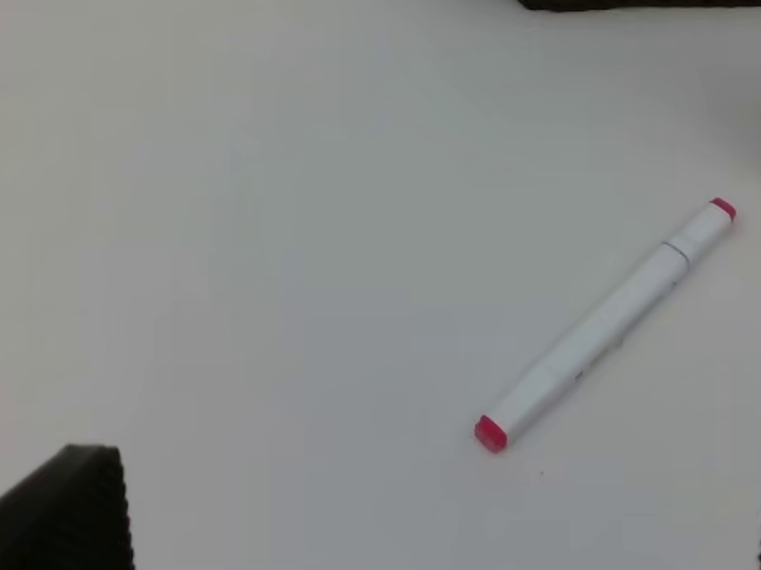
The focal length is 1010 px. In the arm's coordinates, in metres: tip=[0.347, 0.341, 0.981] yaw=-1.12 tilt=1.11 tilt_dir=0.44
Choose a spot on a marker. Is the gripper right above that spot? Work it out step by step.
Marker: at (605, 324)
Going straight down, the gripper lands: below the image
Offset right in the image ≈ 0.081 m
Offset up in the image ≈ 0.182 m
Image right, in the arm's axes = (cos(yaw), sin(yaw)) = (cos(-1.12), sin(-1.12)) = (0.436, -0.900)
Image up, in the arm's axes = (-sin(yaw), cos(yaw)) = (0.900, 0.436)
Move = offset right * image right + offset up * image up = 0.081 * (0.436, -0.900) + 0.182 * (0.900, 0.436) = (0.199, 0.006) m
Target = tip + move = (0.347, 0.341) + (0.199, 0.006) = (0.546, 0.347) m
Length of the move = sqrt(0.199^2 + 0.006^2) = 0.199 m
Lined up (within 0.02 m)? 0.199 >= 0.02, so no
